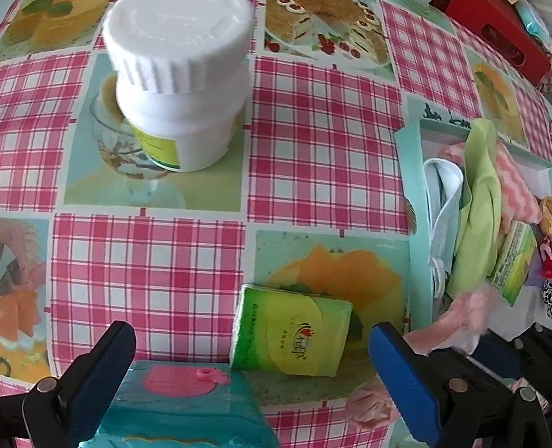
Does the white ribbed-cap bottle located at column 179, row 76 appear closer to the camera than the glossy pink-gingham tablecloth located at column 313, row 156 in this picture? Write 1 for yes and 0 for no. 1
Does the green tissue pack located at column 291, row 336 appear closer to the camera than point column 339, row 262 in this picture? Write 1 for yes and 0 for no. 1
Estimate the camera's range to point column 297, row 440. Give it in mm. 159
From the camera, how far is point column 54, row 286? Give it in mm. 134
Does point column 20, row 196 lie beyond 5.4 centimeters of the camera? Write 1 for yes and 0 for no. 1
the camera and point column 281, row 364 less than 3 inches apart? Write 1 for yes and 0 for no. 0
